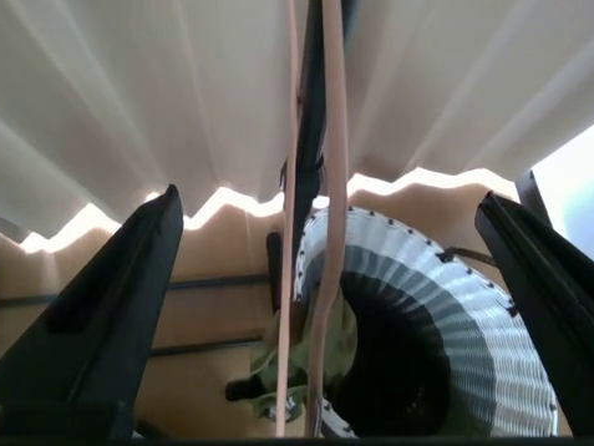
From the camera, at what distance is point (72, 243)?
1.011 m

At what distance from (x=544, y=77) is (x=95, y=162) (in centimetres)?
88.0

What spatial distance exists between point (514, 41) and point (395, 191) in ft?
1.694

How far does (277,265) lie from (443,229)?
1.563ft

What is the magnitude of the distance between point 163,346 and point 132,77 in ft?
2.088

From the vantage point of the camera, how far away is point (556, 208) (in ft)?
3.409

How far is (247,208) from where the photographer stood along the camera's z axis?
1081 millimetres

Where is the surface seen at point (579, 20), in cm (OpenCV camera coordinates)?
(44.4, -31.8, 62.1)

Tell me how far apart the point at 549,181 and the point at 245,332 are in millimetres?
878

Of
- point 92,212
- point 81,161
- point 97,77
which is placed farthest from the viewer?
point 92,212

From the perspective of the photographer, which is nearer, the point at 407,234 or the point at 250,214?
the point at 407,234

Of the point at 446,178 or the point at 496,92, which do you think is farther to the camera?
the point at 446,178

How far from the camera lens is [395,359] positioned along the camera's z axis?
91.6cm

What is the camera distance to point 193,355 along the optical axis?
0.974m

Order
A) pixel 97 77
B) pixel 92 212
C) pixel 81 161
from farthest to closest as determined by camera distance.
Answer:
pixel 92 212 > pixel 81 161 > pixel 97 77

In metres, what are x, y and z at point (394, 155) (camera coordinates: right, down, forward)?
(0.252, -0.174, 1.041)

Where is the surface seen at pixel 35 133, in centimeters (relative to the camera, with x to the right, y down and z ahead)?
(-42.2, -14.4, 65.5)

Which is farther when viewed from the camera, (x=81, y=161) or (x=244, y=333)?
(x=244, y=333)

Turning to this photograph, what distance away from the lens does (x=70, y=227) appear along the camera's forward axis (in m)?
1.012

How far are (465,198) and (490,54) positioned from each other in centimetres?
52.6

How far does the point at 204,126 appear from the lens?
76.8cm

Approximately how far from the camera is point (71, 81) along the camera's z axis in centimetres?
57.1

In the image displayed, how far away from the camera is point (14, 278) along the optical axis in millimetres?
975
